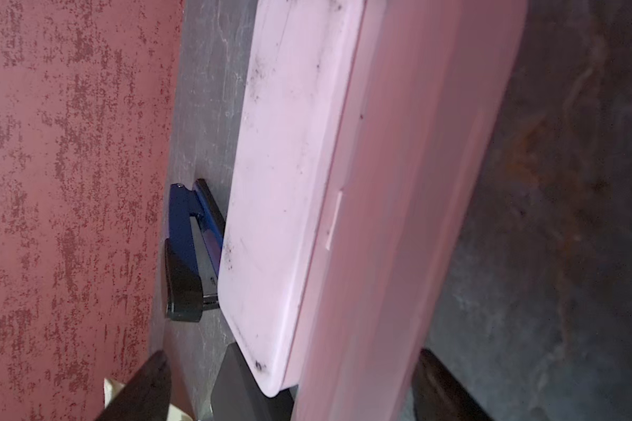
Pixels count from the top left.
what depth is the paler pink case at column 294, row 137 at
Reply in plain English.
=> The paler pink case at column 294, row 137 appears at a camera distance of 0.163m.
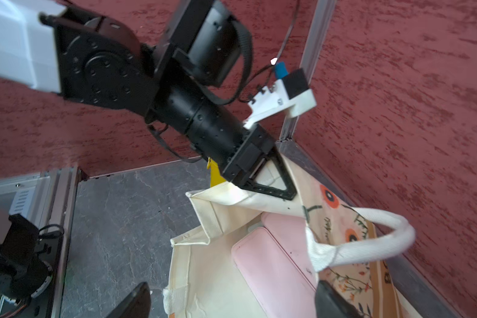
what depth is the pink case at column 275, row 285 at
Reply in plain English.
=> The pink case at column 275, row 285 appears at a camera distance of 0.372m.
